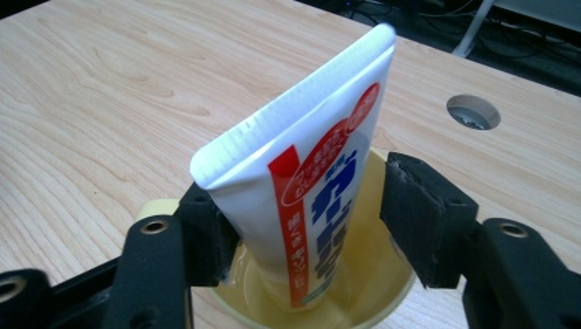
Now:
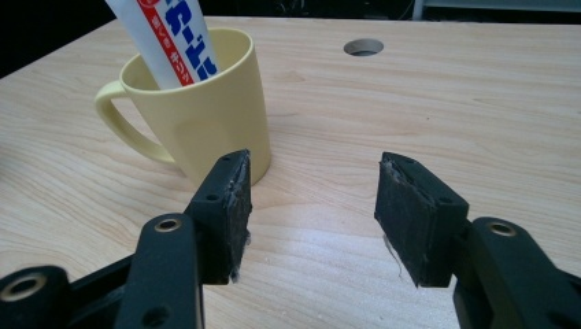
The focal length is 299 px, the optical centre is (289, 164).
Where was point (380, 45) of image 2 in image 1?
[492, 112]
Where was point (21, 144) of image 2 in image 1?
[13, 149]
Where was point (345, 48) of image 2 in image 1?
[448, 104]
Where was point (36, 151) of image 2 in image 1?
[32, 169]
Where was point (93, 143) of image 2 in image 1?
[109, 178]
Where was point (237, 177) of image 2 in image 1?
on the gripper
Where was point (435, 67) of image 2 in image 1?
[572, 180]
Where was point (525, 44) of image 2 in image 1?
out of view
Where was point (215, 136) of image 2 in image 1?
out of view
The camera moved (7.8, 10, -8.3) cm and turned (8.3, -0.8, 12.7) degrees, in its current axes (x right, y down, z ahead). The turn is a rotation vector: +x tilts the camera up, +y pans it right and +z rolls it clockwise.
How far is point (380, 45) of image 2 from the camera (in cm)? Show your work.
In image 1: (492, 112)
Lens distortion: small
Corrected for the turn = (492, 112) rotated by (-8.3, 0.8, -12.7) degrees = (481, 112)
Disparity in x = 481 − 380 = 101 px
Pixels from centre = 481 − 289 = 192 px
Depth = (focal length × move right − pixels from centre × move ahead) ÷ disparity = (299 × 7.8 − 192 × (-8.3)) ÷ 101 = (2332.2 − (-1593.6)) ÷ 101 = 3925.8 ÷ 101 = 38.9 cm
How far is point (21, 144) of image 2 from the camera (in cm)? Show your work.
In image 1: (13, 149)
Lens distortion: small
Corrected for the turn = (13, 149) rotated by (-8.3, 0.8, -12.7) degrees = (24, 253)
Disparity in y = 253 − 144 = 109 px
Pixels from centre = 253 − 164 = 89 px
Depth = (focal length × move down − pixels from centre × move ahead) ÷ disparity = (299 × 10 − 89 × (-8.3)) ÷ 109 = (2990 − (-738.7)) ÷ 109 = 3728.7 ÷ 109 = 34.2 cm
